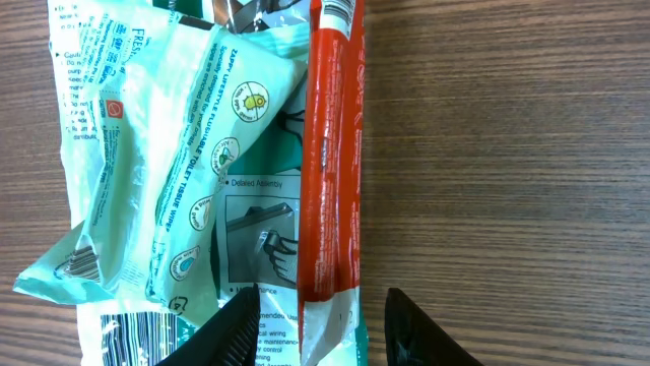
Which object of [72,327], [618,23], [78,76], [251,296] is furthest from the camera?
[72,327]

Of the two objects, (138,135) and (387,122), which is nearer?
(138,135)

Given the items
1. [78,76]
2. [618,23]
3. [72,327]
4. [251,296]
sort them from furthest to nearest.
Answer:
[72,327], [78,76], [618,23], [251,296]

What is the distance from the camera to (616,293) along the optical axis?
0.125 meters

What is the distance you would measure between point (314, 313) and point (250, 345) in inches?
0.97

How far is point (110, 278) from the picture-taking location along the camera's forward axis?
0.365 feet

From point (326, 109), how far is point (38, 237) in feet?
0.580

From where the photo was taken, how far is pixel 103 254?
0.352ft

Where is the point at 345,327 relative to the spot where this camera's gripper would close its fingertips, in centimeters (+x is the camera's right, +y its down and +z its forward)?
(0.9, 1.7, 2.1)

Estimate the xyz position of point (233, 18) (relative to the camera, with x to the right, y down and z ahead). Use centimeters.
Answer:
(-3.5, -6.4, 12.8)

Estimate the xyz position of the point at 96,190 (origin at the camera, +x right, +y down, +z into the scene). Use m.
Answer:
(-0.072, 0.003, 0.105)

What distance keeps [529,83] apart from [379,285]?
99 millimetres

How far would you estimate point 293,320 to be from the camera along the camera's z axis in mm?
138

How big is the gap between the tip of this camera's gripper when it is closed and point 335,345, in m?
0.027

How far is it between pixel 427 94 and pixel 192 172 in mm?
92

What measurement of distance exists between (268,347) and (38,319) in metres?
0.139

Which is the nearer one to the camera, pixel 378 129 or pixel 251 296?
pixel 251 296

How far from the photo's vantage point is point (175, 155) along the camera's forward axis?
4.03 inches

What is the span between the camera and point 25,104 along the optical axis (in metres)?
0.165

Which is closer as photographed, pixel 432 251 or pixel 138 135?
pixel 138 135

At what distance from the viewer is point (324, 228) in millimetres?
103

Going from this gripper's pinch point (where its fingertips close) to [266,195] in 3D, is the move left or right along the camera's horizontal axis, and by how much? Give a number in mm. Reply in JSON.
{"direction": "left", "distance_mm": 22}

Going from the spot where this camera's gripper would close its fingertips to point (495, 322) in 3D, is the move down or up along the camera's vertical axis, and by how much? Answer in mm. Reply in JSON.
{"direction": "down", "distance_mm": 23}

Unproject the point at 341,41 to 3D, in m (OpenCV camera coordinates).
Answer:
(0.006, -0.043, 0.100)

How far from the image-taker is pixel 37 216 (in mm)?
172

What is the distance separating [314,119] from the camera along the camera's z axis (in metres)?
0.101
